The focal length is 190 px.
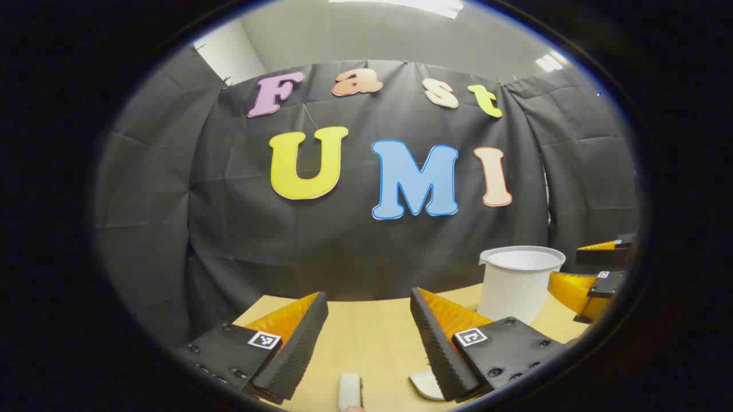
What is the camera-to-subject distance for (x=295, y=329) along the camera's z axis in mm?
82

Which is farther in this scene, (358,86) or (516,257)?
(358,86)

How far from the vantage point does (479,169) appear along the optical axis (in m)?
0.728

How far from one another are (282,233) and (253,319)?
0.408 m

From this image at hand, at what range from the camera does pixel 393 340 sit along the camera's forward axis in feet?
1.290

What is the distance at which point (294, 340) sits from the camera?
0.070 meters

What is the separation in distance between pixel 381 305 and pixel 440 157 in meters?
0.740

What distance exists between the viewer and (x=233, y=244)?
0.671 m

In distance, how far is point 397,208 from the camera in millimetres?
703

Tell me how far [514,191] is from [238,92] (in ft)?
5.734

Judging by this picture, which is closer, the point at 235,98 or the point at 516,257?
the point at 516,257

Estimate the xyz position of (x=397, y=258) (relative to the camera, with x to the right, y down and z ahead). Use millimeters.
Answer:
(123, 223, 694)

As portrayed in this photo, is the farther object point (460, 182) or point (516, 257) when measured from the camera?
point (460, 182)

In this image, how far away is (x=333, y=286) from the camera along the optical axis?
26.78 inches

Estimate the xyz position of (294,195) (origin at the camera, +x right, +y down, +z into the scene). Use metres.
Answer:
(-0.287, -0.061, 0.694)

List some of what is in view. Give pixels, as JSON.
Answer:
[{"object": "bin", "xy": [518, 283]}]

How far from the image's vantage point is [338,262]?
0.685 meters

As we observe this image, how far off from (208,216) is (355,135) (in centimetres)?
85.0
